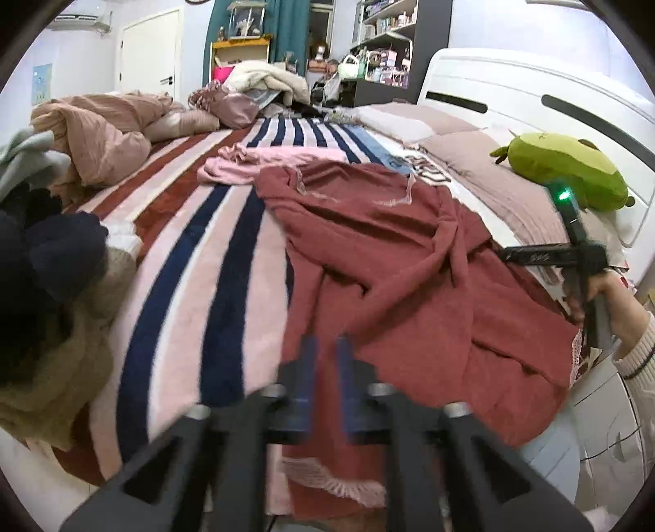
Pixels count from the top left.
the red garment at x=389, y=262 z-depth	24.5 cm
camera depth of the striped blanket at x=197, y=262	24.1 cm
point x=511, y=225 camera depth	39.1 cm
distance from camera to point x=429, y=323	19.8 cm
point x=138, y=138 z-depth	45.7 cm
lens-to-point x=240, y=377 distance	15.8 cm
